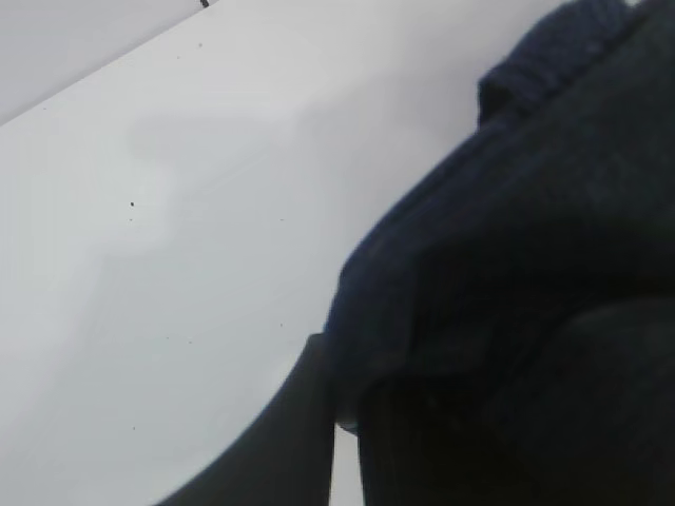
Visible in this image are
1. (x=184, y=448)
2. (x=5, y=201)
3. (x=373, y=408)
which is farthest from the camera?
(x=5, y=201)

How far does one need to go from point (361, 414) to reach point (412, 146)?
7.54 inches

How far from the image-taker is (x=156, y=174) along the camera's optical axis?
0.286m

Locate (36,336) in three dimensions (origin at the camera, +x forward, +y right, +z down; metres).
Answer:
(0.256, -0.149, 0.049)

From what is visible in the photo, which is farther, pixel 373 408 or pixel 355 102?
pixel 355 102

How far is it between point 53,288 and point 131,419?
0.282ft

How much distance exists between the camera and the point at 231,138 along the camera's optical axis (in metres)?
0.286

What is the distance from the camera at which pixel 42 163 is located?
0.307 m

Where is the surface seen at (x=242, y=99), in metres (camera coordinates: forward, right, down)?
(0.297, -0.056, -0.079)

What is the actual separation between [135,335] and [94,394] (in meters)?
0.030

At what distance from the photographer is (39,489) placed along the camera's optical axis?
0.223 metres

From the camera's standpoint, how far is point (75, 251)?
10.79 inches

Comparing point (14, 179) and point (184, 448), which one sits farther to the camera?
point (14, 179)

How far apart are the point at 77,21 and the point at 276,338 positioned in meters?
0.218

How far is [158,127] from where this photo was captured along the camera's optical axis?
11.85 inches

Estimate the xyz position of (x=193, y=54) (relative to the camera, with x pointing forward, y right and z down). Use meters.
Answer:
(0.320, -0.090, -0.113)

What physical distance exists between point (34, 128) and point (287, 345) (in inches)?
8.76

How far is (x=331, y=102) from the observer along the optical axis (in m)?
0.282

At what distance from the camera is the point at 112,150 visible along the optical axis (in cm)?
30.1

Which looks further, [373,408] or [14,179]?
[14,179]

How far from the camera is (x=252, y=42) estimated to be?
0.316 meters

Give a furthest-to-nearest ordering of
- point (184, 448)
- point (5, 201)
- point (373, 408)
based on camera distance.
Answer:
point (5, 201)
point (184, 448)
point (373, 408)

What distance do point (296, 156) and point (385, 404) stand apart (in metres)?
0.201
